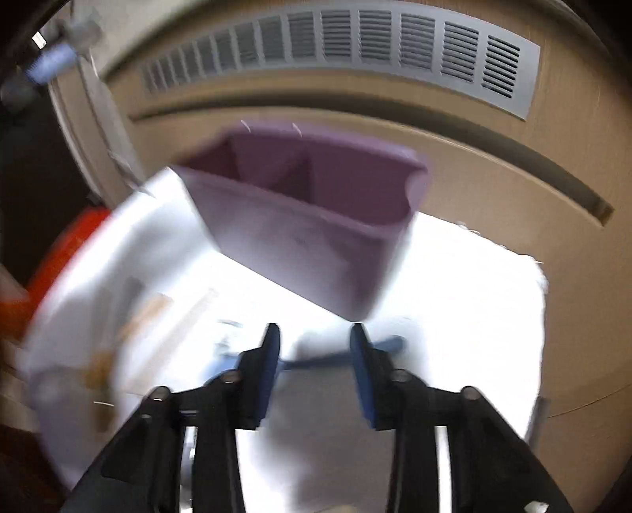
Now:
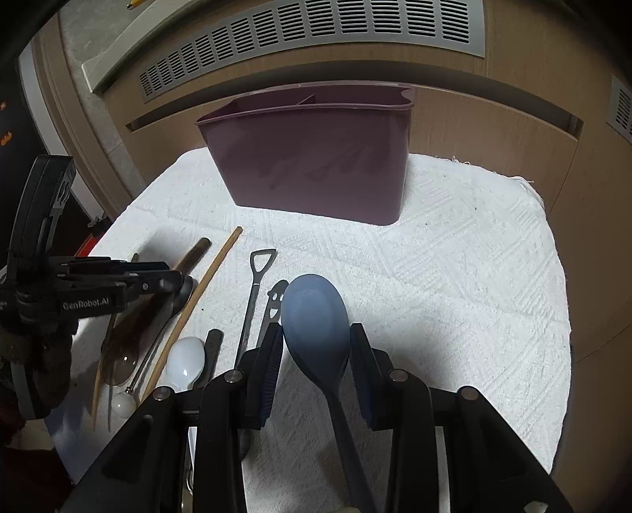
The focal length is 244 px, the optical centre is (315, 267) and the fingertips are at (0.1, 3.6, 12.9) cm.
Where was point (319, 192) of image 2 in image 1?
[296, 274]
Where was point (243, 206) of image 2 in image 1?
[220, 254]
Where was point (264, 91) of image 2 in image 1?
[260, 125]
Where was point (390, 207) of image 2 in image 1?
[361, 309]
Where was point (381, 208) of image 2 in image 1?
[352, 309]
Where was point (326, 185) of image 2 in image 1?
[303, 269]
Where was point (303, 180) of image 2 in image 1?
[281, 256]
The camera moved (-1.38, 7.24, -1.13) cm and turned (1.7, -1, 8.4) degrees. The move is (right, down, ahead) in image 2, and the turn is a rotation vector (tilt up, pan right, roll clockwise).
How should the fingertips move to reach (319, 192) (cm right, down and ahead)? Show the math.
Same point in image 1: (296, 274)
Lens distortion: small
Corrected for the turn = (296, 274) rotated by (-1.7, 1, -8.4) degrees = (302, 284)
Parallax in y = 284 - 192 = 92 px
Pixels from centre = 284 - 267 = 17 px
Depth = (focal length × move down - pixels from centre × move ahead) / parallax = (244 × 7.24 - 17 × (-1.13)) / 92 = (1766.56 - (-19.21)) / 92 = 1785.77 / 92 = 19.4 cm
Right of the camera ≈ 0.4 cm
Down from the camera ≈ -6.2 cm
From the fingertips = (right, down, depth) - fingertips = (0.4, -6.2, 19.4) - (0.1, 3.6, 12.9) = (0.3, -9.8, 6.5) cm
If I closed now, would that point be between the fingertips? no
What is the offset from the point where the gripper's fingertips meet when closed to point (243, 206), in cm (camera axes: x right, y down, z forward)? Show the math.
Same point in image 1: (220, 254)
Lens distortion: small
Corrected for the turn = (220, 254) rotated by (-1.7, 1, -8.4) degrees = (225, 275)
Parallax in y = 275 - 206 = 69 px
Pixels from centre = 275 - 267 = 8 px
Depth = (focal length × move down - pixels from centre × move ahead) / parallax = (244 × 7.24 - 8 × (-1.13)) / 69 = (1766.56 - (-9.04)) / 69 = 1775.6 / 69 = 25.7 cm
Right of the camera ≈ -8.0 cm
Down from the camera ≈ -6.8 cm
From the fingertips = (right, down, depth) - fingertips = (-8.0, -6.8, 25.7) - (0.1, 3.6, 12.9) = (-8.1, -10.4, 12.8) cm
If I closed now, would that point be between the fingertips? no
